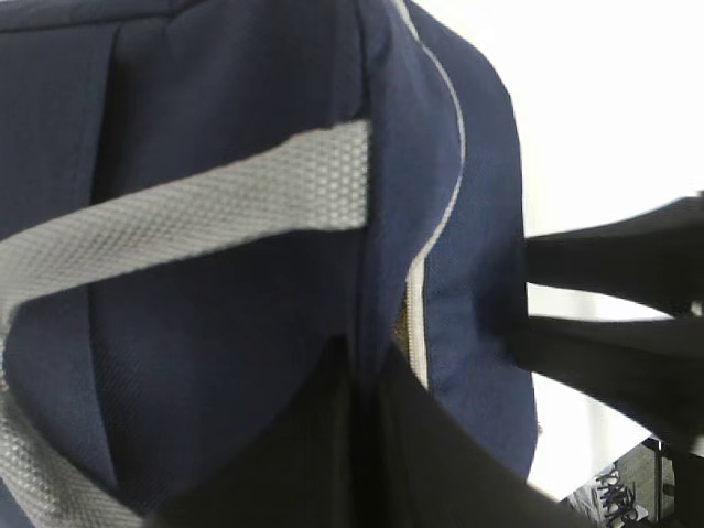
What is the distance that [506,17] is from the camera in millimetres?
455

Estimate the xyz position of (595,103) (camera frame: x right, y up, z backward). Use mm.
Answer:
(241, 159, -535)

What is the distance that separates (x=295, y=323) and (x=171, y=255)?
3.1cm

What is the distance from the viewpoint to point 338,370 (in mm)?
100

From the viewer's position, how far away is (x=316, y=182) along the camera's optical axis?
10.1 centimetres

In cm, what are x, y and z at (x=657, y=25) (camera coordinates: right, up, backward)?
(33.4, 26.1, -59.0)

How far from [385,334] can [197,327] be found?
1.76 inches

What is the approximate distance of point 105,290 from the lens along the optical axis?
4.84 inches

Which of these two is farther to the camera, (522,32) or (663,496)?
(663,496)

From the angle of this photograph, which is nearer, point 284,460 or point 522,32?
point 284,460

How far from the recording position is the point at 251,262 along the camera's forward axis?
0.12 meters

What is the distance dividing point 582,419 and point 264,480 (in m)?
0.58

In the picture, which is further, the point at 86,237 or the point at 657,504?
the point at 657,504

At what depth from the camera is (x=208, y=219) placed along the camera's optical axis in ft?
0.35

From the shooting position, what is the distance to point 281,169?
3.99 inches

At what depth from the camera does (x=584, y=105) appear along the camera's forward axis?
0.53 m
